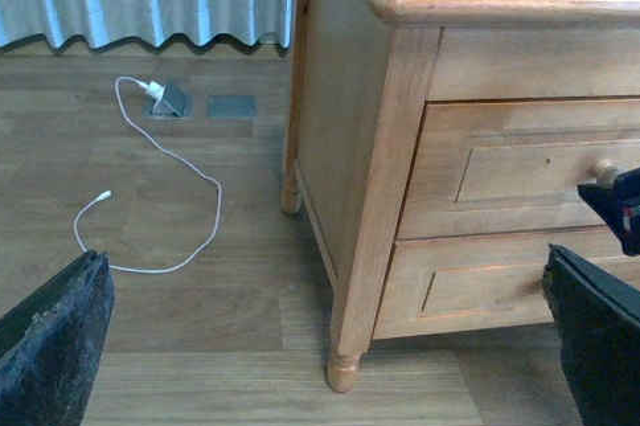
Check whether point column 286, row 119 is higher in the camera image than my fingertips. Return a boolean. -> True.
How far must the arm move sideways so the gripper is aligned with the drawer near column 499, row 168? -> That's 201 millimeters right.
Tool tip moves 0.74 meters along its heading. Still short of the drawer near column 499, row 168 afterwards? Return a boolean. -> False
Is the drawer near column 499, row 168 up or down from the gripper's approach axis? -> Move down.
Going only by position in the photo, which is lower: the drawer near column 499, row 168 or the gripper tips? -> In the photo, the gripper tips appear lower than the drawer near column 499, row 168.
